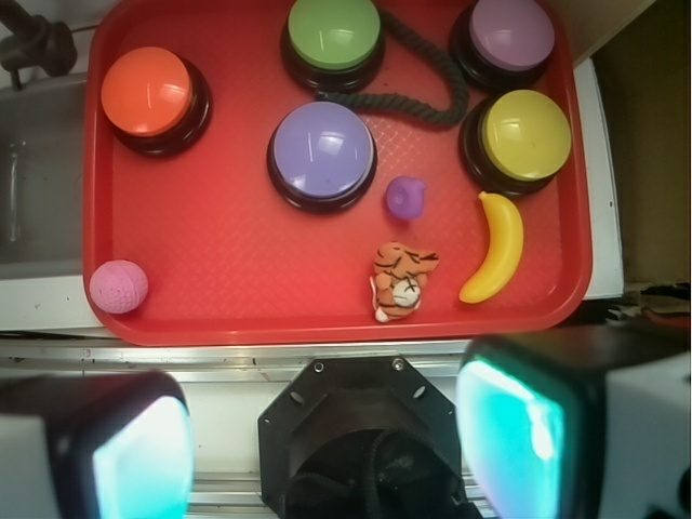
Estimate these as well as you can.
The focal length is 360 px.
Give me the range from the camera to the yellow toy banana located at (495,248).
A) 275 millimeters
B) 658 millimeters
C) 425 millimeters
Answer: A) 275 millimeters
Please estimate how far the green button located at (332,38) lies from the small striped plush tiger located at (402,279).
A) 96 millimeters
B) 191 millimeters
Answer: B) 191 millimeters
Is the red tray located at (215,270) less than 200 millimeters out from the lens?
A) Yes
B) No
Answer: B) No
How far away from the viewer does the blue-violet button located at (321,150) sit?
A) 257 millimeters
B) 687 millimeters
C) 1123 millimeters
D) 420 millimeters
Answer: A) 257 millimeters
